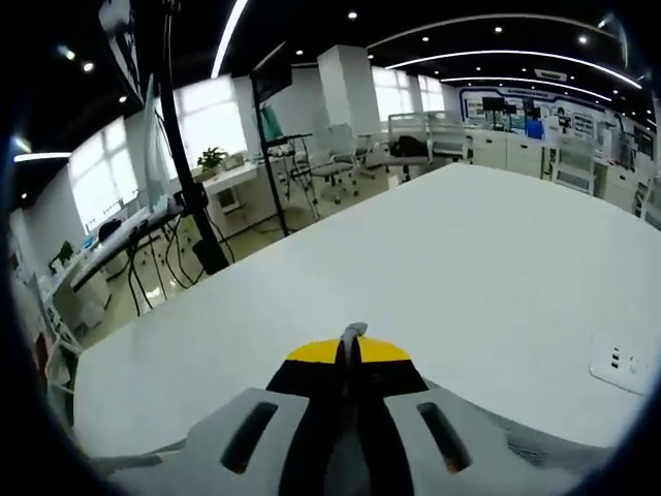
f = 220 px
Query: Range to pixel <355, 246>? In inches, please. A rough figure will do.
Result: 12 in.
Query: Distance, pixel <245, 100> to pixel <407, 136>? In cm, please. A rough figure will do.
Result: 346 cm.
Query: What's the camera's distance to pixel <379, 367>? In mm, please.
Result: 82 mm.
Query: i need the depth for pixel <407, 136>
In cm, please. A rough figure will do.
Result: 199 cm.
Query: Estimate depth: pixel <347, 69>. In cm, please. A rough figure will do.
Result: 314 cm.
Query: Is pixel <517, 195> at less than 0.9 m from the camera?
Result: Yes.
